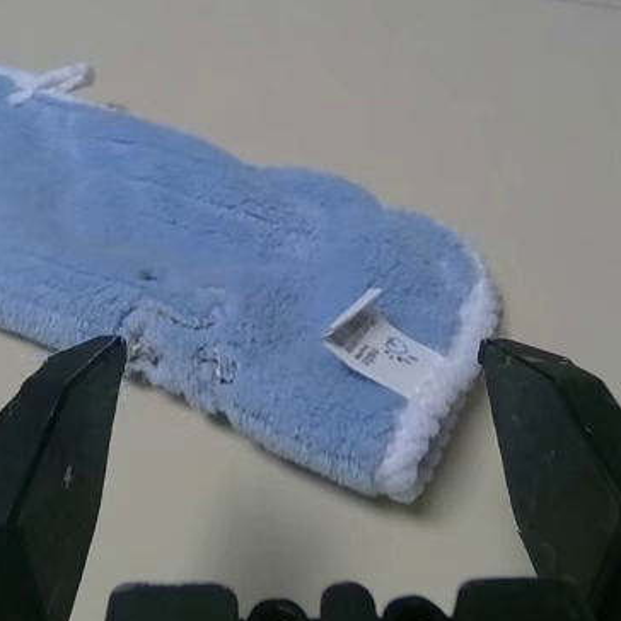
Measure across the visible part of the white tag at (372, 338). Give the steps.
Real size ≈ 3.0 cm
Edge pixels: (346, 309), (416, 386)
Size in the image = √((416 − 346)² + (386 − 309)²) = 104 px
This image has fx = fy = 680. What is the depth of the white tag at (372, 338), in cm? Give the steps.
Depth = focal length × real size / size in the image = 680 × 3.0 / 104 = 19.6 cm
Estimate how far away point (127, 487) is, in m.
0.191
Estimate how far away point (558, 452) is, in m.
0.093
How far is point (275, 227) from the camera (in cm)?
23.4
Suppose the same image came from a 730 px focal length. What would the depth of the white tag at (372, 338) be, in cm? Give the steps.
Depth = focal length × real size / size in the image = 730 × 3.0 / 104 = 21.1 cm
